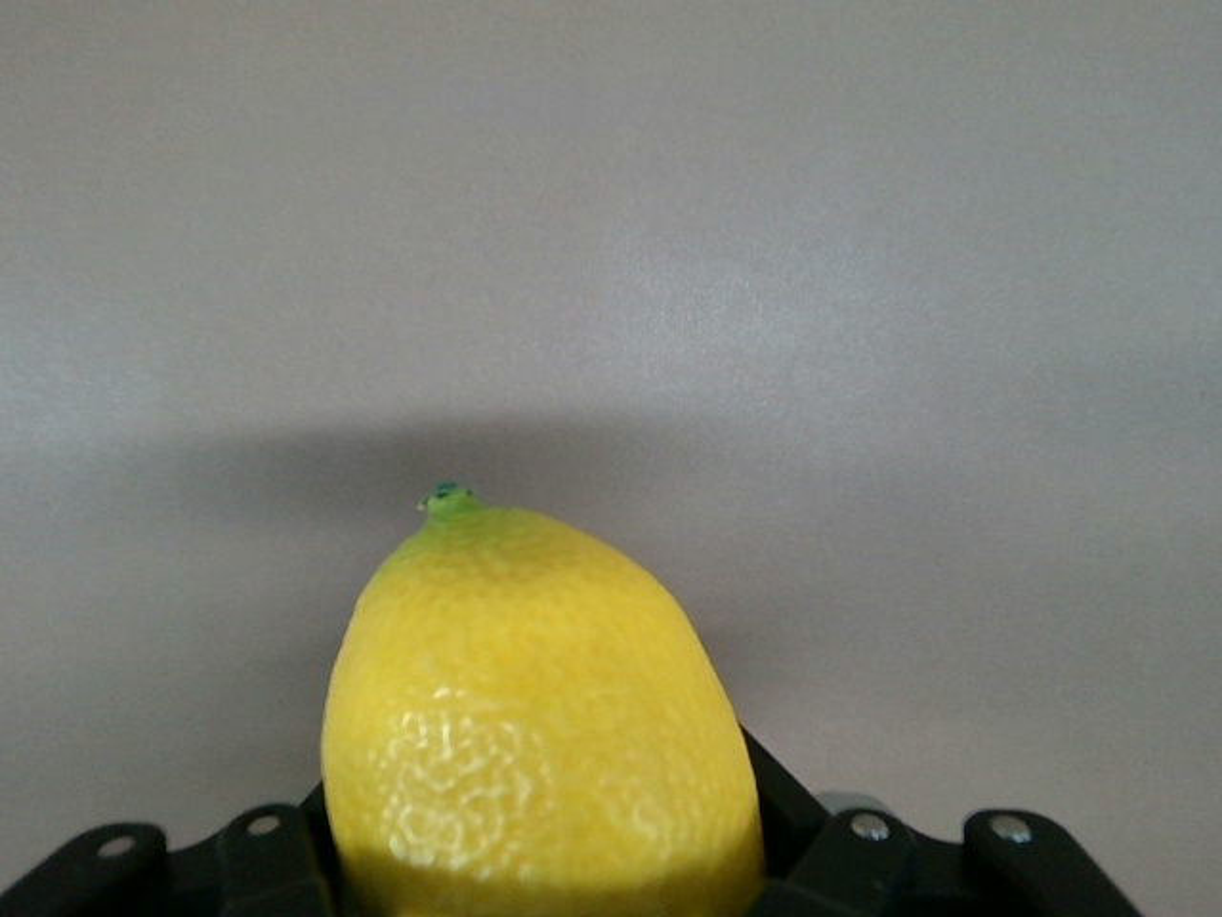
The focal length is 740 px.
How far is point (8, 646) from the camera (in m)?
0.230
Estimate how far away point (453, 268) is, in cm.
22.1
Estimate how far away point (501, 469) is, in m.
0.226
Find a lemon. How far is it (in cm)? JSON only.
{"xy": [537, 753], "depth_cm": 9.3}
